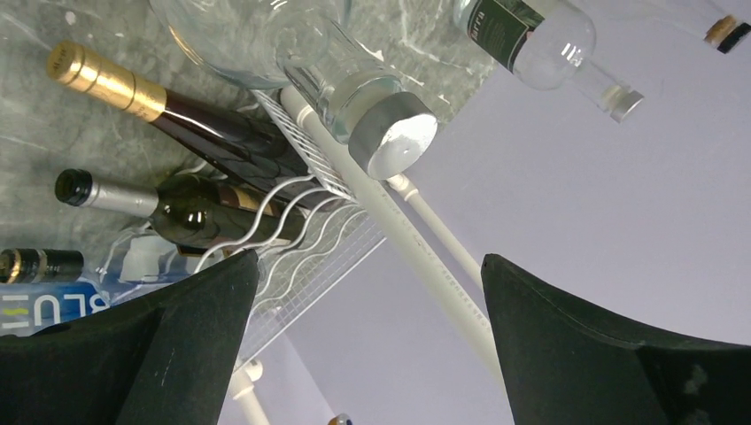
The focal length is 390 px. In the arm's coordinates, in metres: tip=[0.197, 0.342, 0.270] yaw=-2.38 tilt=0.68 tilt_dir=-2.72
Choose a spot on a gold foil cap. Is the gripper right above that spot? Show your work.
Gold foil cap: pixel (79, 68)
Spot straight below the gripper: (233, 85)
Error right in the picture ≈ -0.065 m
Error up in the picture ≈ -0.023 m (as if seen from straight overhead; perspective puts the point's pixel above the landing spot)
Picture right, in the arm's axes = (cos(yaw), sin(yaw)) = (cos(-2.38), sin(-2.38)) = (-0.724, -0.690)
Picture up, in the arm's axes = (-sin(yaw), cos(yaw)) = (0.690, -0.724)
Move = error right × picture right + error up × picture up = -0.065 × (-0.724, -0.690) + (-0.023) × (0.690, -0.724) = (0.031, 0.062) m
Goal = tip + move = (0.197, 0.342) + (0.031, 0.062) = (0.228, 0.404) m
Distance to move = √(0.031² + 0.062²) = 0.069 m
Lined up (within 0.02 m)? 0.069 ≥ 0.02, so no
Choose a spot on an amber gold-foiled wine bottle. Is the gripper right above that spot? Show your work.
Amber gold-foiled wine bottle: pixel (241, 143)
Spot straight below the gripper: (233, 85)
Error right in the picture ≈ -0.001 m
Error up in the picture ≈ -0.137 m
Picture right, in the arm's axes = (cos(yaw), sin(yaw)) = (cos(-2.38), sin(-2.38)) = (-0.724, -0.690)
Picture up, in the arm's axes = (-sin(yaw), cos(yaw)) = (0.690, -0.724)
Move = error right × picture right + error up × picture up = -0.001 × (-0.724, -0.690) + (-0.137) × (0.690, -0.724) = (-0.094, 0.100) m
Goal = tip + move = (0.197, 0.342) + (-0.094, 0.100) = (0.103, 0.442) m
Distance to move = √((-0.094)² + 0.100²) = 0.137 m
Lined up (within 0.02 m)? 0.137 ≥ 0.02, so no
